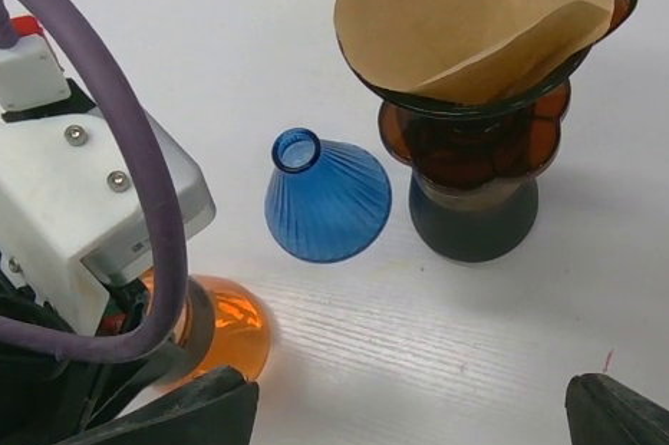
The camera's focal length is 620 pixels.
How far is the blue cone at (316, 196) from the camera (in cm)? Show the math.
Real size ≈ 8.5 cm
Endpoints: (269, 189), (390, 207)
Size in the image = √((390 − 269)² + (207 − 189)²) = 122 px
Depth = focal length × real size / size in the image = 620 × 8.5 / 122 = 43.2 cm
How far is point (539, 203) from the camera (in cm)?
43.9
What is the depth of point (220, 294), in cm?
41.0
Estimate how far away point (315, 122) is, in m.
0.47
